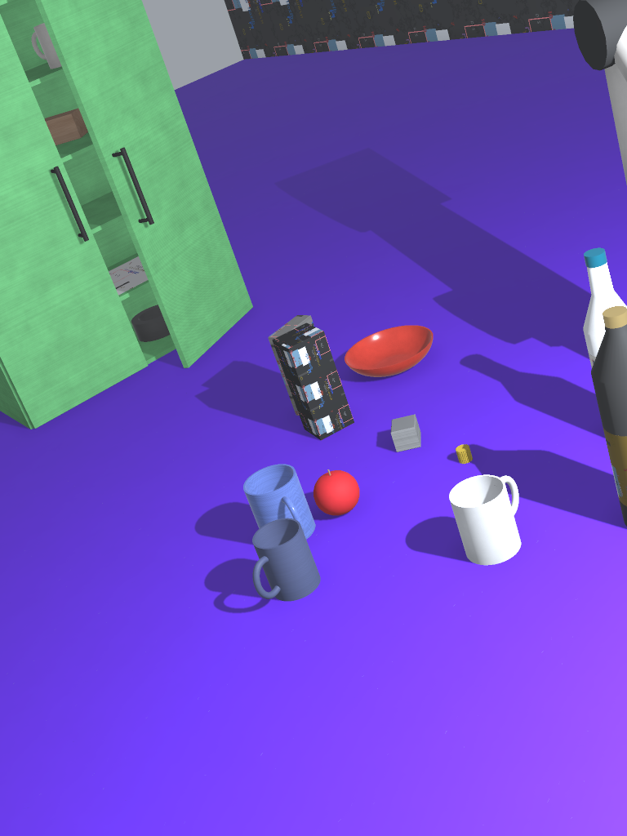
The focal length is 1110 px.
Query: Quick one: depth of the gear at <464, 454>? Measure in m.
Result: Looks like 1.77 meters.
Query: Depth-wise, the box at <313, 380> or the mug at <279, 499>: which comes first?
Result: It's the mug.
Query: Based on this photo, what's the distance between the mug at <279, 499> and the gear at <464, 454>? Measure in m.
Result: Roughly 0.31 meters in a straight line.
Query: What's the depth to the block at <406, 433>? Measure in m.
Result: 1.86 meters from the camera.
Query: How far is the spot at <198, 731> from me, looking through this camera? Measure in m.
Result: About 1.41 meters from the camera.
